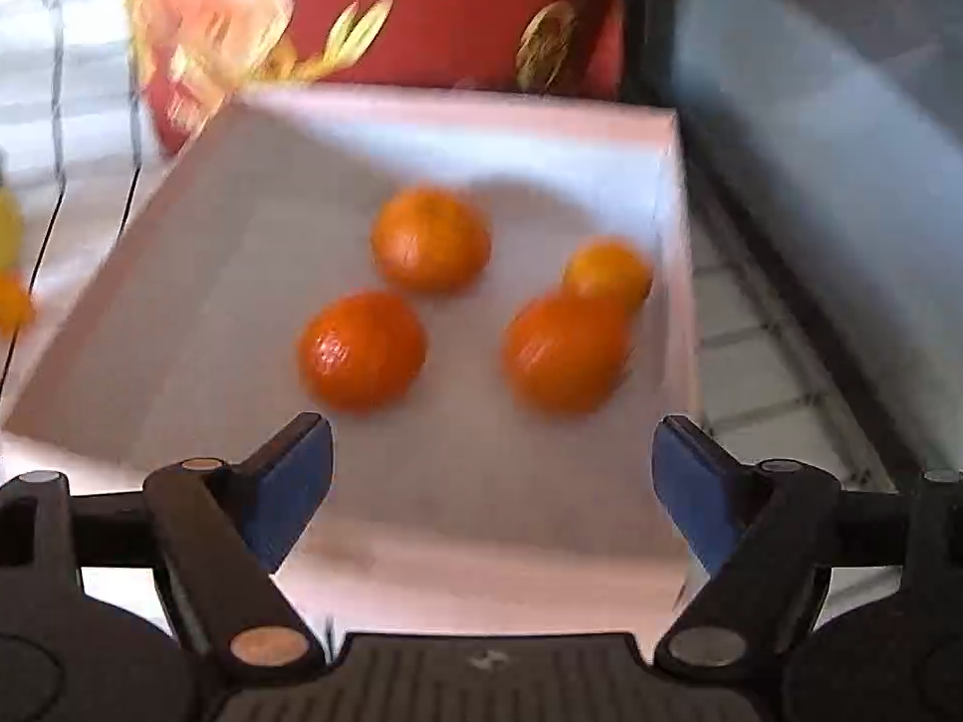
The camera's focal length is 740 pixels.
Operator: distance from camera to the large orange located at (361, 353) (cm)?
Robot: approximately 24.3cm
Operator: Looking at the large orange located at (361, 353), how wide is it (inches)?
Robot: approximately 1.8in
